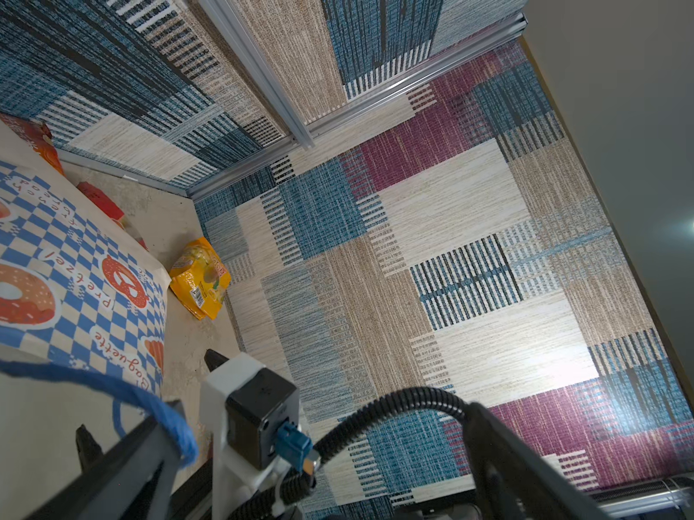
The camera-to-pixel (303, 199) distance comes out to 80.6 centimetres.
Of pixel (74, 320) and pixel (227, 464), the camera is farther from pixel (74, 320).
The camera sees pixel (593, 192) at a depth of 70.3 centimetres.
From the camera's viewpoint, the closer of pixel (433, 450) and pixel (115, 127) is pixel (115, 127).
